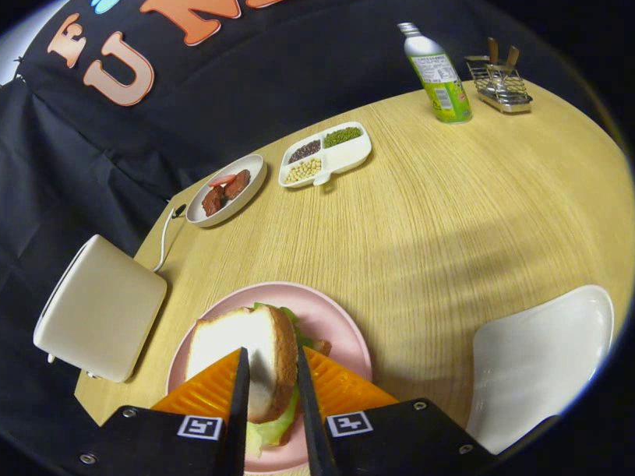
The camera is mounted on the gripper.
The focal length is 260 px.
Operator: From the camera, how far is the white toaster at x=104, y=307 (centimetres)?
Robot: 24.3
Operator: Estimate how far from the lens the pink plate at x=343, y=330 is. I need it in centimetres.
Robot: 18.1
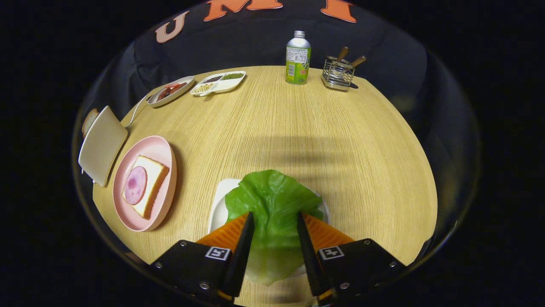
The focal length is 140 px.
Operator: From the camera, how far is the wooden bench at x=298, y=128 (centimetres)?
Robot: 23.9
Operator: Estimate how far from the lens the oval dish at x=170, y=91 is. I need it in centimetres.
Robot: 34.6
